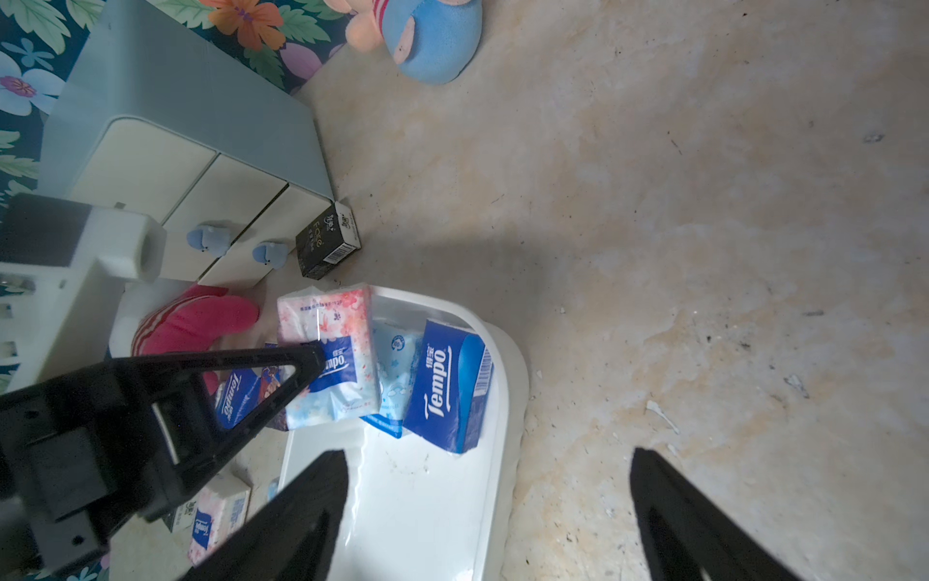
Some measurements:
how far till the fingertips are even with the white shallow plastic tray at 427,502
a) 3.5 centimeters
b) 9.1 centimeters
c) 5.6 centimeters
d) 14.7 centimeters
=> b) 9.1 centimeters
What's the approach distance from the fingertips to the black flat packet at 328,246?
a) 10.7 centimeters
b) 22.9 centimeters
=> b) 22.9 centimeters
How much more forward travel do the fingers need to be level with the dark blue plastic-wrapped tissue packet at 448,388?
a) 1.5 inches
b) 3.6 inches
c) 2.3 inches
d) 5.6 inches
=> b) 3.6 inches
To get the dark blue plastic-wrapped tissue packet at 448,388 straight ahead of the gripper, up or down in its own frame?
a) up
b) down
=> b) down
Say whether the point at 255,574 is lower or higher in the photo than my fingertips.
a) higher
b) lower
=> b) lower
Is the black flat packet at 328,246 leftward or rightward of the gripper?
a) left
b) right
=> a) left
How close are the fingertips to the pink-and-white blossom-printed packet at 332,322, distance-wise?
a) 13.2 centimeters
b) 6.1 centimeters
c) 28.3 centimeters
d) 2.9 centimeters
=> a) 13.2 centimeters
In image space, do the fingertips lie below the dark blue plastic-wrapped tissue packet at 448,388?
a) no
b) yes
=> b) yes
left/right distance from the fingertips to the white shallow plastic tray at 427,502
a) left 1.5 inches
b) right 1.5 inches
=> a) left 1.5 inches
